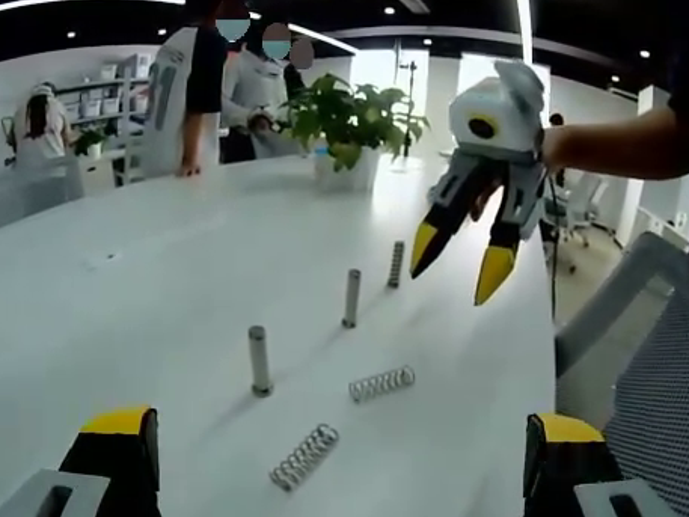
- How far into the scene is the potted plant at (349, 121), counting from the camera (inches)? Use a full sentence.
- The potted plant at (349, 121) has a depth from the camera of 30.2in.
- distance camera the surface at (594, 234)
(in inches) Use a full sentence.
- Looking through the camera, the surface at (594, 234) is about 147.6in away.
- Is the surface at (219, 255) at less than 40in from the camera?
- yes
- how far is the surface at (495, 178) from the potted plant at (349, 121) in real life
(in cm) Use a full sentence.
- The distance from the potted plant at (349, 121) to the surface at (495, 178) is 59.2cm.
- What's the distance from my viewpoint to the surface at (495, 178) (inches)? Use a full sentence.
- The surface at (495, 178) is at a depth of 10.3in.
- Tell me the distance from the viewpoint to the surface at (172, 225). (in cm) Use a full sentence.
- The distance between the lens and the surface at (172, 225) is 54.5cm.
